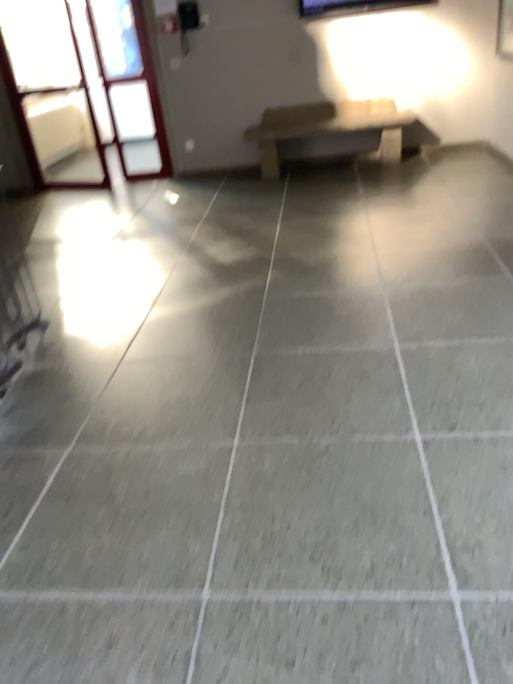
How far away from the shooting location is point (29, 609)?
5.47 ft

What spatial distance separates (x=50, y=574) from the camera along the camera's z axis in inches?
69.8

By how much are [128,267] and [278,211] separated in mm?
1515

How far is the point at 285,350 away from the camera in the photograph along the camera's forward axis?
2.82 metres

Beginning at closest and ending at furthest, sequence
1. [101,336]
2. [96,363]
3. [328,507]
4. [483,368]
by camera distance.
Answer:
[328,507]
[483,368]
[96,363]
[101,336]

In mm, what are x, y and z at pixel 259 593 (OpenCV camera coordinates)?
(5, 723, 1622)

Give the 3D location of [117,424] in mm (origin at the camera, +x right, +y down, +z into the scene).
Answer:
(-600, 364, 2436)

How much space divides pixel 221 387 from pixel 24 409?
0.92m

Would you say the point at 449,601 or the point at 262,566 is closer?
the point at 449,601

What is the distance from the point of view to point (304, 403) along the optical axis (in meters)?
2.41

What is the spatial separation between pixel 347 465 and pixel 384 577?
1.60ft

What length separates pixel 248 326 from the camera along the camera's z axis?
10.2 ft

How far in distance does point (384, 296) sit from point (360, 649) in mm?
2097

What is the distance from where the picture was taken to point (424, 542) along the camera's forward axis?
5.58ft

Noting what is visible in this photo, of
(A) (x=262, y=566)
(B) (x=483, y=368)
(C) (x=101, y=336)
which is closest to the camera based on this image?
(A) (x=262, y=566)

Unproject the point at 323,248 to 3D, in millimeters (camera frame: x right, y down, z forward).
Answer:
(465, -646, 4012)

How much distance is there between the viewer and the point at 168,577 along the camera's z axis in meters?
1.71

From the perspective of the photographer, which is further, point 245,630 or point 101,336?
point 101,336

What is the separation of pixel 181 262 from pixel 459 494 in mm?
2782

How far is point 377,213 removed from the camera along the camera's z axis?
4.55 meters

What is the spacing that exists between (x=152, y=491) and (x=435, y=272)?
7.24ft

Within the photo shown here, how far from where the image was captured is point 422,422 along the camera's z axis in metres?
2.20

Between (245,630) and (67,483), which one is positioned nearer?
(245,630)
